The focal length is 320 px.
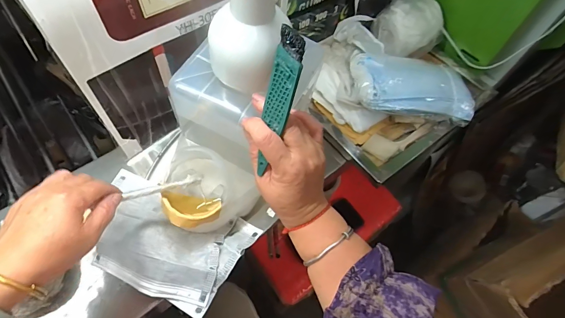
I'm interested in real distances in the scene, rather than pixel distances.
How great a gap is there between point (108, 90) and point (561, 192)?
98.8 cm

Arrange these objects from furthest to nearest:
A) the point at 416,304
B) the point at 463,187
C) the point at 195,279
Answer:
the point at 463,187, the point at 195,279, the point at 416,304

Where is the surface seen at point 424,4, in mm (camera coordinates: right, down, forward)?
(260, -282, 588)

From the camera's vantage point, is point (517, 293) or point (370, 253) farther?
point (517, 293)

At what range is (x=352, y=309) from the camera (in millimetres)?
296

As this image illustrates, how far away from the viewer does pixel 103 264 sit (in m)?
0.415

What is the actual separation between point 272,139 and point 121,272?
266 mm

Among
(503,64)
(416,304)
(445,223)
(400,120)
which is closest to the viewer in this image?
(416,304)

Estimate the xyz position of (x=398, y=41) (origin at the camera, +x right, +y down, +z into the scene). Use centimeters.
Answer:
(21.4, -21.6, 59.3)

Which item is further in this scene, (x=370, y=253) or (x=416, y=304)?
(x=370, y=253)

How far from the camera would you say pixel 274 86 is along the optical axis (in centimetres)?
30.0

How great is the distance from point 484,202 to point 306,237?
0.942 meters

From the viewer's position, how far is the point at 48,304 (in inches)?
15.13

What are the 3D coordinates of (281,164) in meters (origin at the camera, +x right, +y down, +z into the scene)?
(-0.001, 0.005, 0.302)

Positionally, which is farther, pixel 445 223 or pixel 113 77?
pixel 445 223

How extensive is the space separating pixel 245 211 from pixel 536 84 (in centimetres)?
67.0

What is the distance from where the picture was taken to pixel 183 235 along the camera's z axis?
1.415 feet

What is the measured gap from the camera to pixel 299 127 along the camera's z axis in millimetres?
317

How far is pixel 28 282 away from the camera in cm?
26.4

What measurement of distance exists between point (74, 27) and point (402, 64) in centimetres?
46.2

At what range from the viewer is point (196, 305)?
0.388 metres

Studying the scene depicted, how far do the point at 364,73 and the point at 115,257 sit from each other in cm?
44.4

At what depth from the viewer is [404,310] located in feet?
0.898
